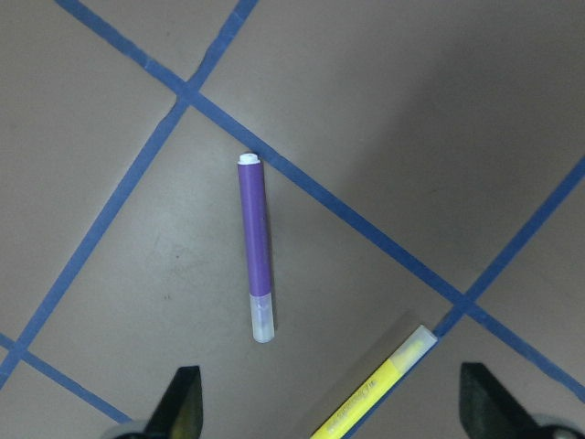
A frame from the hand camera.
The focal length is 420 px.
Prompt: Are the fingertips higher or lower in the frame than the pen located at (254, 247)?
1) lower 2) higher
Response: 1

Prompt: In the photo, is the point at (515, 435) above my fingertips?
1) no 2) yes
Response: 1

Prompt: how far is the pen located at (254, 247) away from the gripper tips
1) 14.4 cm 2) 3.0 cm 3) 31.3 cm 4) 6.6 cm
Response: 1

